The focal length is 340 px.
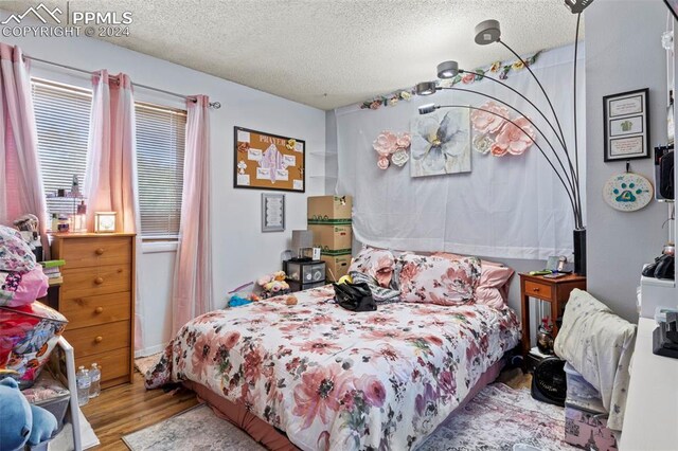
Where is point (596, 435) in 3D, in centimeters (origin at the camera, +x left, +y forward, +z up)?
(-133, 177, -108)

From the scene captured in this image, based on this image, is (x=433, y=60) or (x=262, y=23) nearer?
(x=262, y=23)

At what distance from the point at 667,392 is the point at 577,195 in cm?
220

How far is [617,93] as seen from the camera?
203 centimetres

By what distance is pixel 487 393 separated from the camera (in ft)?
7.93

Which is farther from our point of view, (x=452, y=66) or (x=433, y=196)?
(x=433, y=196)

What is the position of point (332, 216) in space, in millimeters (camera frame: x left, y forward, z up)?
(81, 4023, 106)

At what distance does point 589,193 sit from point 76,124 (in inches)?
146

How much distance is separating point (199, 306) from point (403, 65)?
9.51ft

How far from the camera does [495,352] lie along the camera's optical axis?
2432mm

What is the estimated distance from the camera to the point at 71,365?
4.42ft

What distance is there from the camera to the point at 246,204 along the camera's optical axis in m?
3.72

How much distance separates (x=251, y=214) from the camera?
3766 mm

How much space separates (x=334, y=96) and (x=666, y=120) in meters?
2.96

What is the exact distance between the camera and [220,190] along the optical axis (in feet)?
11.5

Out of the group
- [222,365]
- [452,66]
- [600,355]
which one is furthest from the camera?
[452,66]

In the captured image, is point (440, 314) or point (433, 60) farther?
point (433, 60)

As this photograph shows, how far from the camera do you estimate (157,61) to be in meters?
3.04

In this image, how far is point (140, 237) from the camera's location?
2795 mm

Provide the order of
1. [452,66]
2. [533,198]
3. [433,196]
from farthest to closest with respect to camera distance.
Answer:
[433,196], [533,198], [452,66]

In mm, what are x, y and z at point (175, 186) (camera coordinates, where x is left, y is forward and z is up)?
(1548, 3238, 366)

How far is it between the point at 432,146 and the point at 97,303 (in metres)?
3.18

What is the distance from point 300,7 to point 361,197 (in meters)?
2.21
